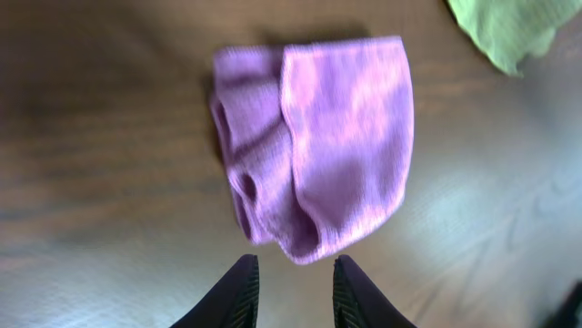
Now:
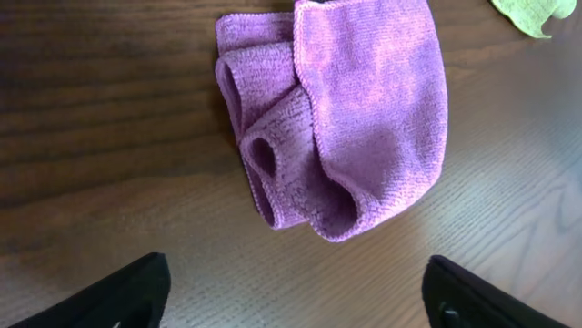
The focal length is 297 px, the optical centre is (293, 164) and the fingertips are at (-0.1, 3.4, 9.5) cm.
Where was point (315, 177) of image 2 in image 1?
[289, 204]
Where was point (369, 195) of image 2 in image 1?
[330, 224]
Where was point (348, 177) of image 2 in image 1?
[317, 206]
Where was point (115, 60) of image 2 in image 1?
[122, 88]
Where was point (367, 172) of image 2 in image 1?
[333, 203]
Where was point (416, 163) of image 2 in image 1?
[377, 198]
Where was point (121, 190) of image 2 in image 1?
[123, 204]
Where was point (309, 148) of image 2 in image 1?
[287, 179]
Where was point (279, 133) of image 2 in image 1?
[262, 170]
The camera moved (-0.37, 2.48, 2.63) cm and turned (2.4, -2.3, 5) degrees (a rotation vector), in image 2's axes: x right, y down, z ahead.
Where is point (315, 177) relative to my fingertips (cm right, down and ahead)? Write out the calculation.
Same point in image 1: (289, 204)
Lens distortion: small
Corrected for the turn = (289, 204) rotated by (-2.4, 2.3, -5) degrees = (305, 216)
Shift in y = 216 − 177 = 39 px
Pixels from centre = 216 − 164 = 52 px
Depth = (focal length × move down − pixels from centre × move ahead) ÷ shift = (297 × 2.48 − 52 × 2.63) ÷ 39 = (736.56 − 136.76) ÷ 39 = 599.8 ÷ 39 = 15.4 cm
Right of the camera = (x − centre x) × depth ÷ focal length = (315 − 293) × 15.4 ÷ 297 = 1.1 cm
Down from the camera = (y − centre y) × depth ÷ focal length = (177 − 164) × 15.4 ÷ 297 = 0.7 cm
From the fingertips = (right, down, depth) − fingertips = (1.1, 0.7, 15.4) − (-0.1, 3.4, 9.5) = (1.2, -2.7, 5.9) cm
Is that point where the fingertips would close? no
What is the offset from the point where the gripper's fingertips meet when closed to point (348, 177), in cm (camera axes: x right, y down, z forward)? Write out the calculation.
Same point in image 1: (317, 206)
Lens distortion: small
Corrected for the turn = (317, 206) rotated by (-2.4, 2.3, -5) degrees = (333, 216)
Shift in y = 216 − 177 = 39 px
Pixels from centre = 216 − 164 = 52 px
Depth = (focal length × move down − pixels from centre × move ahead) ÷ shift = (297 × 2.48 − 52 × 2.63) ÷ 39 = (736.56 − 136.76) ÷ 39 = 599.8 ÷ 39 = 15.4 cm
Right of the camera = (x − centre x) × depth ÷ focal length = (348 − 293) × 15.4 ÷ 297 = 2.9 cm
Down from the camera = (y − centre y) × depth ÷ focal length = (177 − 164) × 15.4 ÷ 297 = 0.7 cm
From the fingertips = (right, down, depth) − fingertips = (2.9, 0.7, 15.4) − (-0.1, 3.4, 9.5) = (3.0, -2.7, 5.9) cm
Is that point where the fingertips would close? no
